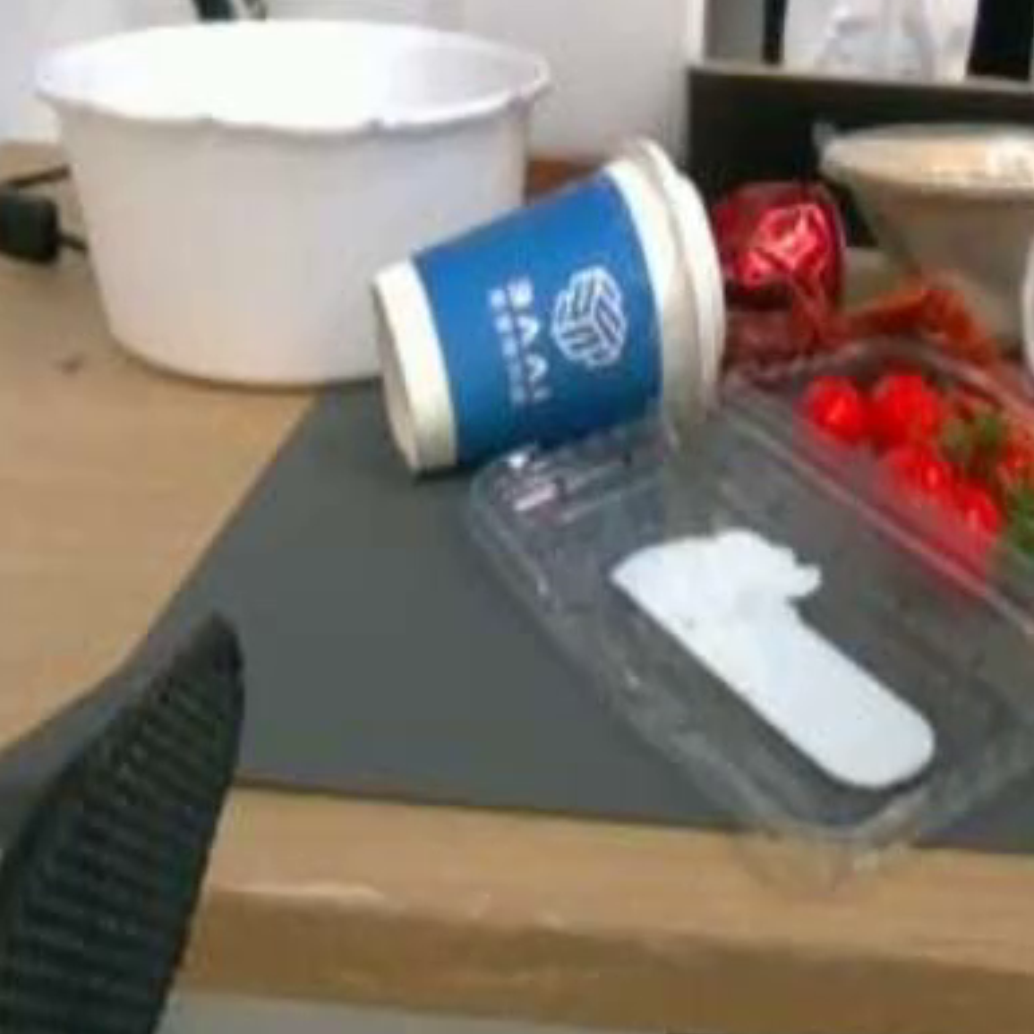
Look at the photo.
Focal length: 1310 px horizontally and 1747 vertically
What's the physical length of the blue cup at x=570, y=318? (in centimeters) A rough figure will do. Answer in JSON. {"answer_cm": 12}
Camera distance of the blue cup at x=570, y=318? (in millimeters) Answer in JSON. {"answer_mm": 456}
